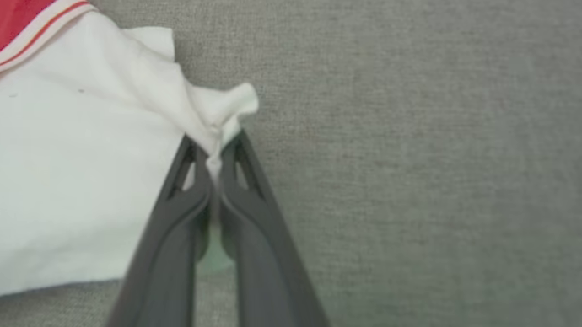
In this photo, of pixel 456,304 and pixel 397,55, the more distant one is pixel 397,55.
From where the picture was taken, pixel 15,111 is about thirteen centimetres away.
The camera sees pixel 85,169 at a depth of twelve centimetres.
